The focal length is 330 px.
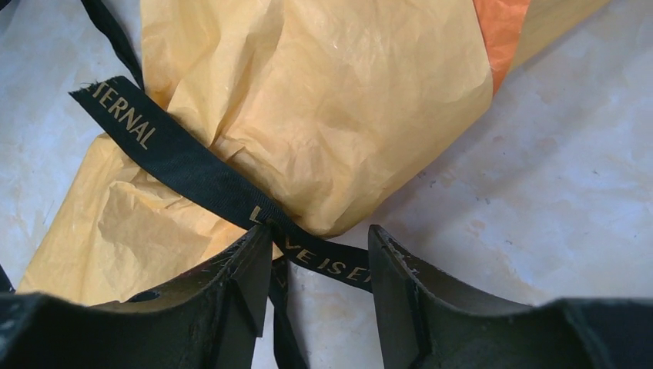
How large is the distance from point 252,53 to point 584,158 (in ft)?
0.53

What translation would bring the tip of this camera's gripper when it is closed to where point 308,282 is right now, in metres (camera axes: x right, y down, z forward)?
(-0.006, 0.034, 0.040)

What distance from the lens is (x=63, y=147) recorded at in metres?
0.24

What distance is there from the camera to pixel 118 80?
160 millimetres

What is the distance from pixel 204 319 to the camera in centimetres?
6.9

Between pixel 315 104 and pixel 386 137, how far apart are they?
0.03 m

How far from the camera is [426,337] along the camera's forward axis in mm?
69

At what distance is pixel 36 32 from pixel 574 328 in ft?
1.17

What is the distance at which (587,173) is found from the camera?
15.9cm

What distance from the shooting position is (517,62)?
0.486 feet

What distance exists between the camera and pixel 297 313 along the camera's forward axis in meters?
0.19

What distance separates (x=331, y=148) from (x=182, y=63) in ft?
0.29

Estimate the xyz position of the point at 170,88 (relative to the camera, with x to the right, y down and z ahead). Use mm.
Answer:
(-77, -49, 163)

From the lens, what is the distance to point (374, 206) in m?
0.13

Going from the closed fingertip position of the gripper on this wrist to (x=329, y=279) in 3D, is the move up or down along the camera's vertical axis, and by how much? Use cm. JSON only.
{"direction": "down", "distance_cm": 3.1}

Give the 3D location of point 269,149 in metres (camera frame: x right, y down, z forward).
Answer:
(-0.023, -0.015, 0.134)

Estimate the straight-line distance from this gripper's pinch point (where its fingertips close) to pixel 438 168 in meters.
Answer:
0.07

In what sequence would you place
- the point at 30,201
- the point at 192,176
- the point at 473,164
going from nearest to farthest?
the point at 192,176
the point at 473,164
the point at 30,201

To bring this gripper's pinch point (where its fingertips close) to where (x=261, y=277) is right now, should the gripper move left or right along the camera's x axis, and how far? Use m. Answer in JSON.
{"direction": "left", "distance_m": 0.021}

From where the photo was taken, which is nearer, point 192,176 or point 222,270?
point 222,270

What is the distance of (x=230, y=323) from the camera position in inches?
3.46

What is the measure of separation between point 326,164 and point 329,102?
24 mm

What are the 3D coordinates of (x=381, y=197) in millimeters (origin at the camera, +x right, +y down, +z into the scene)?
(21, 4, 127)

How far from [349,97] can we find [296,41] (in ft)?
0.09

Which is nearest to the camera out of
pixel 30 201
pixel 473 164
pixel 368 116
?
pixel 368 116

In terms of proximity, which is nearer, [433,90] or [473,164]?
[433,90]

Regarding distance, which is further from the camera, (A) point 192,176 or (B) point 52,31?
(B) point 52,31
